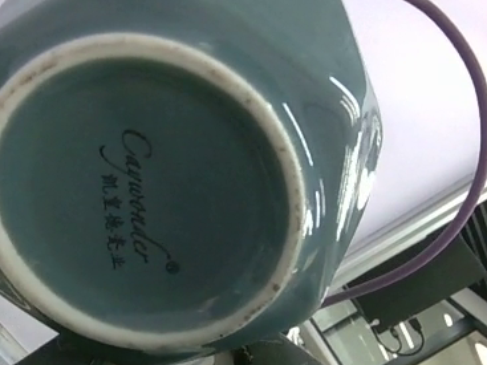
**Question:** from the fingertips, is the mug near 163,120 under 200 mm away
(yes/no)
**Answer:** Yes

